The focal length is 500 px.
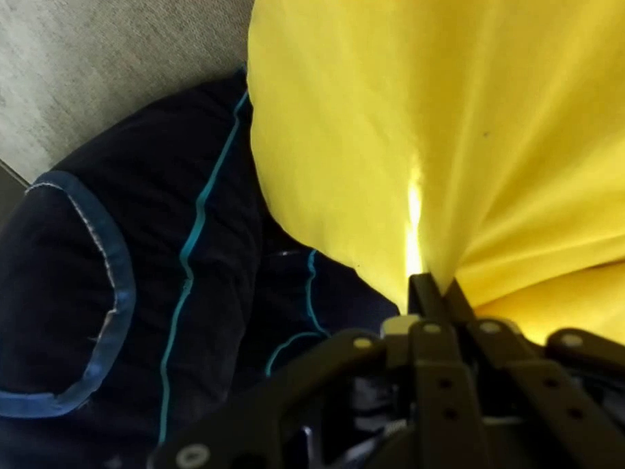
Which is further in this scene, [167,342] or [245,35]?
[245,35]

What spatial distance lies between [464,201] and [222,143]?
323mm

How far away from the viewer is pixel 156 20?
0.474m

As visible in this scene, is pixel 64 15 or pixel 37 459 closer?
pixel 37 459

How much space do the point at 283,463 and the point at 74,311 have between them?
0.311 m

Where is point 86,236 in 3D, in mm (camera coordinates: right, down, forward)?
(-173, 2, 398)

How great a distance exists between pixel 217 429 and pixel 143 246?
1.050ft

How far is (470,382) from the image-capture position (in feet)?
0.316

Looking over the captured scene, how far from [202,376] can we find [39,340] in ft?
0.363

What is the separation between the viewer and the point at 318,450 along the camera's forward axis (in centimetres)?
10.9

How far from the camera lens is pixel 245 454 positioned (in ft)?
0.286

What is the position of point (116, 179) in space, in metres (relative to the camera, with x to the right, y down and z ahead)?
(-0.158, -0.044, 0.419)

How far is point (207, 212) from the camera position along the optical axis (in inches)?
16.70

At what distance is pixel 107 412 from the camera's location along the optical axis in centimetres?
32.1

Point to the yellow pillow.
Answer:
[520,129]

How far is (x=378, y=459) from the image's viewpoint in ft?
0.285

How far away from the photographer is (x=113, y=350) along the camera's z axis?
0.343m

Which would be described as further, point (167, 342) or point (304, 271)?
point (304, 271)
